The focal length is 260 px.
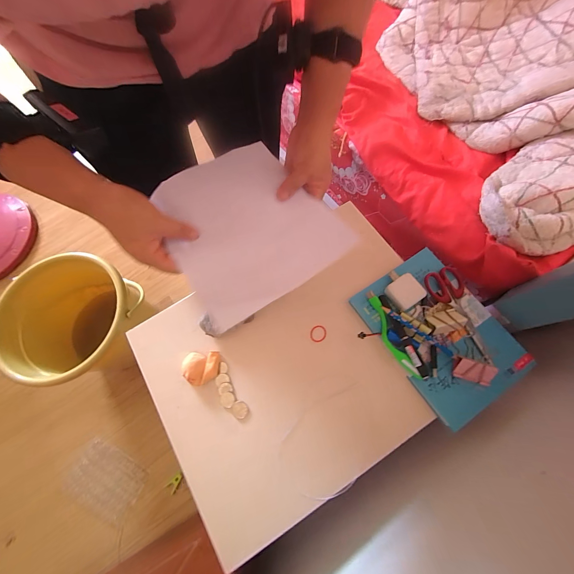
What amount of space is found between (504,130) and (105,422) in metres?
1.306

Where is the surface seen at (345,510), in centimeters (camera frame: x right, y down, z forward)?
(11.1, 42.3, 50.2)

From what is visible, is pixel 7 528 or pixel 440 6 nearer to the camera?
pixel 440 6

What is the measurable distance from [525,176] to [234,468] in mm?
680

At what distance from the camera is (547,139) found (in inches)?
19.05

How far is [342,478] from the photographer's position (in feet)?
1.242

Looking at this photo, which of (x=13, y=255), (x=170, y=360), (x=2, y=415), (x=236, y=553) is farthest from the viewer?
(x=13, y=255)

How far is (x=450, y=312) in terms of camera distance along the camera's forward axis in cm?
42.3

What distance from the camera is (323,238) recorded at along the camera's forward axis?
0.355 meters

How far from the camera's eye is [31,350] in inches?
29.25

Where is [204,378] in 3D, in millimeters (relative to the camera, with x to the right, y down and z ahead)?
(-133, 147, 427)

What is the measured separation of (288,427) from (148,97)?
0.598 metres

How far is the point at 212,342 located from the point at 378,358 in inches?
11.01

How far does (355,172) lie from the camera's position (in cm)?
64.4

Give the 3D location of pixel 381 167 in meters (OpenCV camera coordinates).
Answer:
(0.199, -0.251, 0.557)

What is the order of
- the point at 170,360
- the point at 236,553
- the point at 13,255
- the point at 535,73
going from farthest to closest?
1. the point at 13,255
2. the point at 535,73
3. the point at 170,360
4. the point at 236,553

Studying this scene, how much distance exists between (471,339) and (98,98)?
2.299 ft

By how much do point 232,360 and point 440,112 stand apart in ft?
2.228

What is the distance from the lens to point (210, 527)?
0.370 metres

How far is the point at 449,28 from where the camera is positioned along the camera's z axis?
62.1 cm

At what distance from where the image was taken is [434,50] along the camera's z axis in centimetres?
62.4

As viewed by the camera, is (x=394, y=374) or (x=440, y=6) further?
(x=440, y=6)

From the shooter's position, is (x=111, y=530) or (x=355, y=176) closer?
(x=355, y=176)
